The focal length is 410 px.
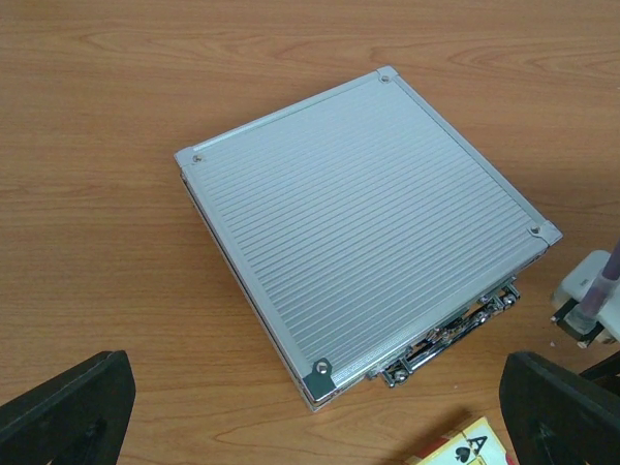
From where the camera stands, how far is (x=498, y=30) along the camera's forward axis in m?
0.478

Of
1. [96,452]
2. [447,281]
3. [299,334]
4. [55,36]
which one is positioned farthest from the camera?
[55,36]

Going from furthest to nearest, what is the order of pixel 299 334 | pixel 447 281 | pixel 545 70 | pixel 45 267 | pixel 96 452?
pixel 545 70 > pixel 45 267 > pixel 447 281 > pixel 299 334 > pixel 96 452

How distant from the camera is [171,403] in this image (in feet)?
0.958

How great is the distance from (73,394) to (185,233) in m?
0.279

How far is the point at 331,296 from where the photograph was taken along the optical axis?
0.815 feet

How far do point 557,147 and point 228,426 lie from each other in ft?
1.347

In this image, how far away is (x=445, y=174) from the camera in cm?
29.5

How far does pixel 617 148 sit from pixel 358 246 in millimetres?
349

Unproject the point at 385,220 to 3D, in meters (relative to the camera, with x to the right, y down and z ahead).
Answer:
(0.052, -0.008, 0.275)

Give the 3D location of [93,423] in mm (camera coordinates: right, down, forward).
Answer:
(-43, 38, 80)

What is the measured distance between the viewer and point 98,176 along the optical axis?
359 mm

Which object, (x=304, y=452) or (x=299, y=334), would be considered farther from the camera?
(x=304, y=452)

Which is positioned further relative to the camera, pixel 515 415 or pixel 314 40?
pixel 314 40

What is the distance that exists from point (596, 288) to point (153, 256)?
1.008 ft

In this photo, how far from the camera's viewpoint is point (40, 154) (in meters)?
0.364

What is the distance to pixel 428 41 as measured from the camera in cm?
46.1

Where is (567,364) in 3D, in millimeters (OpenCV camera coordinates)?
(211, 108, 325)

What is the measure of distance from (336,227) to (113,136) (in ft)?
0.798

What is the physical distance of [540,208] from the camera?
1.260 feet

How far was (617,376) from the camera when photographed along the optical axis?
234 millimetres

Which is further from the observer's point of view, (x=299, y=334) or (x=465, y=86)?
(x=465, y=86)

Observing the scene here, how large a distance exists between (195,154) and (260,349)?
0.510 ft
